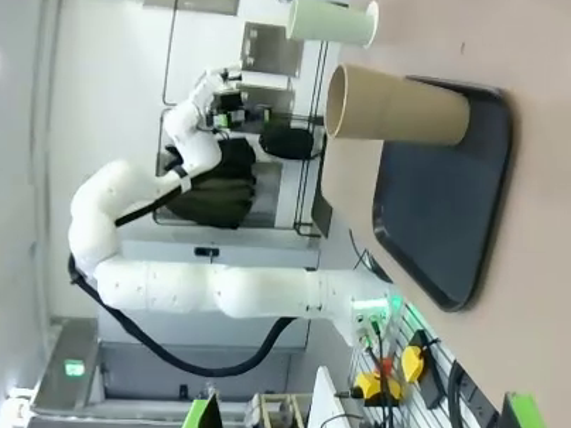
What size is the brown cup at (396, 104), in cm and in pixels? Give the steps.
True span ≈ 17.1 cm
Edges: (326, 100), (469, 109)
Span in the image = √((469 − 326)² + (109 − 100)²) = 143 px
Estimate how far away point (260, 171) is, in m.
4.649
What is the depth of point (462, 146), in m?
0.593
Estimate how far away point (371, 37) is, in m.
0.923
